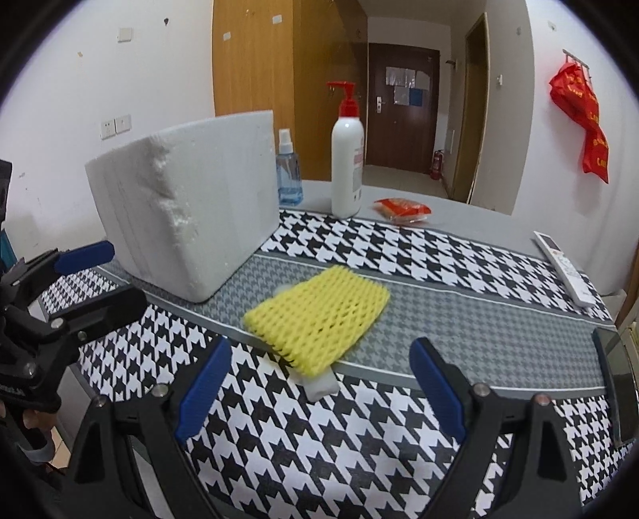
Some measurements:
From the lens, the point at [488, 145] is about 1272 mm away.
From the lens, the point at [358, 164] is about 312 mm away.
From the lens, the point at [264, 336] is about 159 mm away.
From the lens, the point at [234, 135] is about 193 mm away.
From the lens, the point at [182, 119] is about 1047 mm away.
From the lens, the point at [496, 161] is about 1165 mm away.
